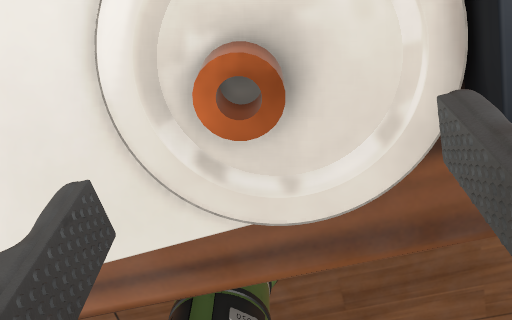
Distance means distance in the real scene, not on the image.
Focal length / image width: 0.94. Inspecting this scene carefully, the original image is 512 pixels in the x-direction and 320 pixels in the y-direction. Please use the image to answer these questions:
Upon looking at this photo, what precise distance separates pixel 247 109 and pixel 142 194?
0.285 feet

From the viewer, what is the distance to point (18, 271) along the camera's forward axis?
111 millimetres

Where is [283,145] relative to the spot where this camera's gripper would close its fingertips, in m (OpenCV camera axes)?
(0.013, -0.011, 0.116)

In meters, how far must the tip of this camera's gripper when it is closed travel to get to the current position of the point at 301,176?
0.125

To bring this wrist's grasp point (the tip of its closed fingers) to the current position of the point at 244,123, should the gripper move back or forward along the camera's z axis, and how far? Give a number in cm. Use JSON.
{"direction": "forward", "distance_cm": 8.7}

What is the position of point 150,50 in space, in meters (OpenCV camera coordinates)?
(-0.052, -0.054, 0.237)

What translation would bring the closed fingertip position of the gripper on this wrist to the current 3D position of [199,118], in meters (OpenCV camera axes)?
(-0.029, -0.023, 0.086)

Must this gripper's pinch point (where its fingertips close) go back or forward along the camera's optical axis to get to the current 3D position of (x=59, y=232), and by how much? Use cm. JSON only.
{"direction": "back", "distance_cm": 2.0}

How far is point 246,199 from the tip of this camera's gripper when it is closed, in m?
0.125

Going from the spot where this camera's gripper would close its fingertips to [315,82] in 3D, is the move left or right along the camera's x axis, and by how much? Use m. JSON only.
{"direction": "right", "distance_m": 0.028}

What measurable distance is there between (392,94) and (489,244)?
1.144 metres

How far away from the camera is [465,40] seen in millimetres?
228

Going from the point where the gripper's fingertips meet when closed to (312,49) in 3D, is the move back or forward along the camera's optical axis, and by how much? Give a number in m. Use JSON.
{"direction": "forward", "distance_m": 0.092}

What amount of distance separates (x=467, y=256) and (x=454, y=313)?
0.196m

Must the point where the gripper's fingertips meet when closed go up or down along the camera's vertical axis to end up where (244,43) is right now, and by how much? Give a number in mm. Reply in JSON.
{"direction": "up", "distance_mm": 59}

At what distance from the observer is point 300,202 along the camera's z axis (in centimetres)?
27.0

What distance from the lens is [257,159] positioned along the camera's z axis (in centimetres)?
26.6

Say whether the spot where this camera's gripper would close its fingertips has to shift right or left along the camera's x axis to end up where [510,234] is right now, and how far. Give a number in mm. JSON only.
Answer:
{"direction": "right", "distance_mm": 51}

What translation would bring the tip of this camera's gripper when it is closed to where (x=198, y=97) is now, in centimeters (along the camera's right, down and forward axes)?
(-2.9, -3.3, 8.1)

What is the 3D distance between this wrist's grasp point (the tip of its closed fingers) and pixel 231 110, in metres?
0.100
